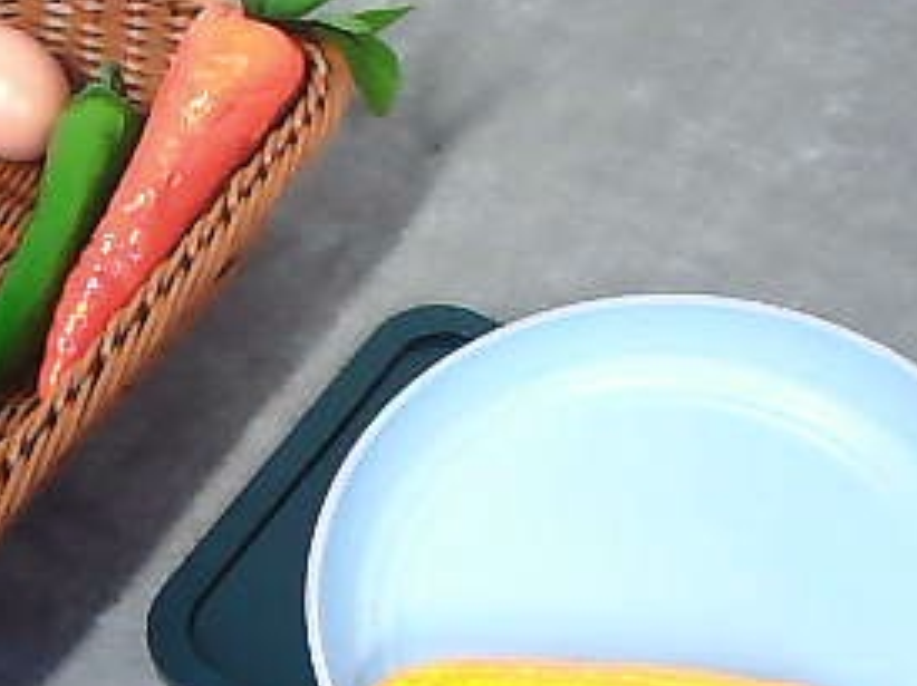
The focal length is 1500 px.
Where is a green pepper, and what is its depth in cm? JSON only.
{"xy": [95, 135], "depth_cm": 50.8}
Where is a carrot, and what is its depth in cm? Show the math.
Position in the image: (235, 75)
Edges: (57, 308), (270, 24)
Apparent span = √((270 - 57)² + (308 - 24)²) = 355 px
Physical span ≈ 11.2 cm
Distance = focal length × physical span / apparent span = 1500 × 11.2 / 355 = 47.3 cm
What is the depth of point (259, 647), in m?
0.443
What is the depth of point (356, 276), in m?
0.520
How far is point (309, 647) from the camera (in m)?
0.412
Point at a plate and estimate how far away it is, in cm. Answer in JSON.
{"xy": [704, 480], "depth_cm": 44.7}
